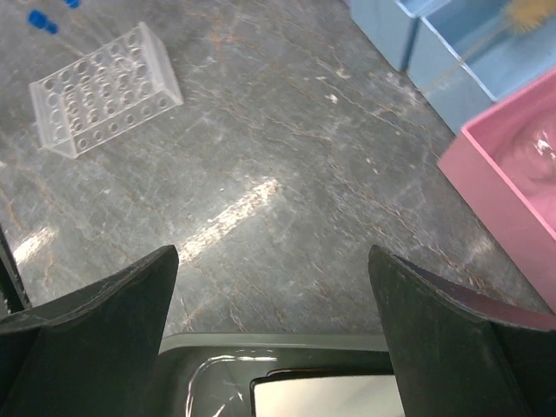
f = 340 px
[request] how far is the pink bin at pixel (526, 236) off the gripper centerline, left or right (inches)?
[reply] 6.0 to the right
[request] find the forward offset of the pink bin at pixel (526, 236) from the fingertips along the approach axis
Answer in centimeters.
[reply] 3.8
